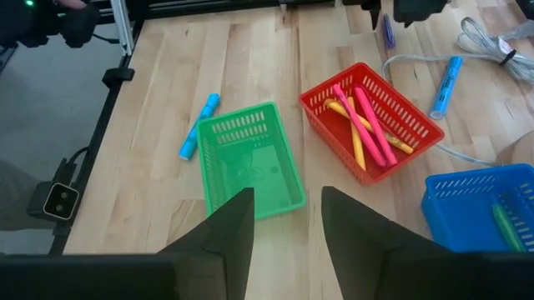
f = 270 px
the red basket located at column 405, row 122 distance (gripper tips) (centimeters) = 31.4
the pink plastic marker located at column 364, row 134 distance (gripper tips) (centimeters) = 28.4
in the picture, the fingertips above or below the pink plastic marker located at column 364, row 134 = below
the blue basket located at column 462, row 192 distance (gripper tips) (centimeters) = 31.5
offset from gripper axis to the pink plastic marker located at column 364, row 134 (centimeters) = 12.3 right / 4.9 down
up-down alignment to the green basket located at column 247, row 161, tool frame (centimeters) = 9.7 down
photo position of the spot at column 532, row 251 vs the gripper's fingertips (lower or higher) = lower
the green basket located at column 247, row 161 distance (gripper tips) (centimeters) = 29.1
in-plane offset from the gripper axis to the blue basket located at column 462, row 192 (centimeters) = 22.9 right / 10.4 down
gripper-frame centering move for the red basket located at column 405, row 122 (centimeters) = 17.8 right / 3.3 down
